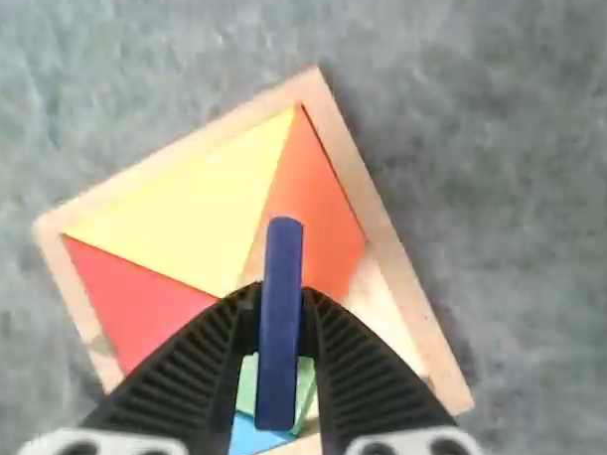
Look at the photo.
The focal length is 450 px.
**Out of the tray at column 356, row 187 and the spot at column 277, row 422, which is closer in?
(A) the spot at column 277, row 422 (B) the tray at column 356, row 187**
A

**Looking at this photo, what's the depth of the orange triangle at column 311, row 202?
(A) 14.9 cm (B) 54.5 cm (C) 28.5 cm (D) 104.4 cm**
A

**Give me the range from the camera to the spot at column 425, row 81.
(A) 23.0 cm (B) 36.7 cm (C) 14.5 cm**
C

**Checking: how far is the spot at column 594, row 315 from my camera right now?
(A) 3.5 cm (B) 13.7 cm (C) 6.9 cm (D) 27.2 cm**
B

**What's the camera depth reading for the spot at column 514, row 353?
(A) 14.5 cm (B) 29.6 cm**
A

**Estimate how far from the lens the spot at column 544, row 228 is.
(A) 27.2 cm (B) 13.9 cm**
B

